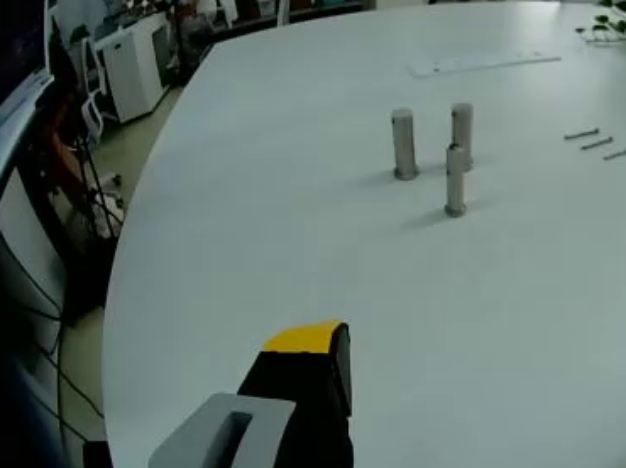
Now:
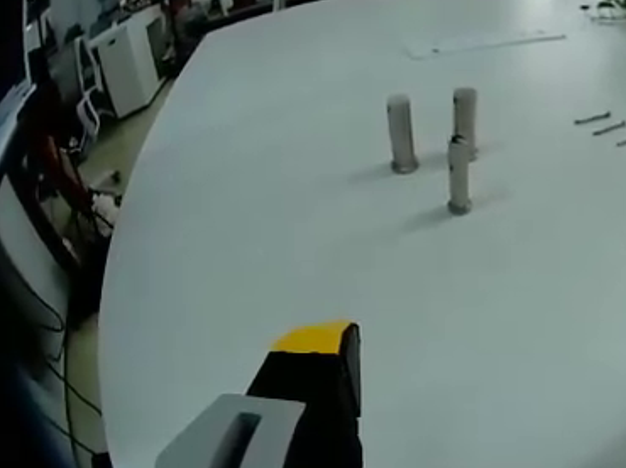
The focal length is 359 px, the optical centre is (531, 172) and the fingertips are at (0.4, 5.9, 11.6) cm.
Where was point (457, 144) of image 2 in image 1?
[454, 151]
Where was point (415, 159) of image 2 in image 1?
[416, 167]
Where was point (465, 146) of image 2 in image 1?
[461, 154]
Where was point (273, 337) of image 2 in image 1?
[266, 336]
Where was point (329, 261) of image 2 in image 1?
[330, 259]
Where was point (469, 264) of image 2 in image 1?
[463, 264]
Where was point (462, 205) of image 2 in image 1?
[457, 208]
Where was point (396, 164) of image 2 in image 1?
[399, 171]
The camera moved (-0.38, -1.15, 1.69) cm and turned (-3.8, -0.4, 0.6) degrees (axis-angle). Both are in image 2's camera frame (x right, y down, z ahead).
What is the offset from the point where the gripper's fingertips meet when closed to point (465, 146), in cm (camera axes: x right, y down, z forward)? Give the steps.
In image 1: (461, 154)
Lens distortion: small
Corrected for the turn = (461, 154) rotated by (3.8, 0.4, -0.6) degrees = (463, 131)
Shift in y = 131 - 146 = -15 px
Pixels from centre = 131 - 172 = -41 px
Depth = (focal length * move down - pixels from centre * move ahead) / shift = (359 * (-1.15) - (-41) * 1.69) / (-15) = (-412.85 - (-69.29)) / (-15) = -343.56 / (-15) = 22.9 cm
Right of the camera = (x - centre x) * depth / focal length = (465 - 531) * 22.9 / 359 = -4.2 cm
Down from the camera = (y - centre y) * depth / focal length = (146 - 172) * 22.9 / 359 = -1.7 cm
Offset = (right, down, depth) - fingertips = (-4.2, -1.7, 22.9) - (0.4, 5.9, 11.6) = (-4.6, -7.6, 11.3) cm
If I closed now, would that point be between the fingertips? no
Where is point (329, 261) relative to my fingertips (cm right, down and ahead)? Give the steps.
In image 1: (330, 259)
Lens distortion: noticeable, but triangulation still works here
Corrected for the turn = (330, 259) rotated by (3.8, 0.4, -0.6) degrees = (337, 236)
Shift in y = 236 - 261 = -25 px
Pixels from centre = 236 - 172 = 64 px
Depth = (focal length * move down - pixels from centre * move ahead) / shift = (359 * (-1.15) - 64 * 1.69) / (-25) = (-412.85 - 108.16) / (-25) = -521.01 / (-25) = 20.8 cm
Right of the camera ~ -13.6 cm
Down from the camera ~ 6.0 cm
Offset = (right, down, depth) - fingertips = (-13.6, 6.0, 20.8) - (0.4, 5.9, 11.6) = (-14.0, 0.1, 9.2) cm
If I closed now, would that point be between the fingertips? no
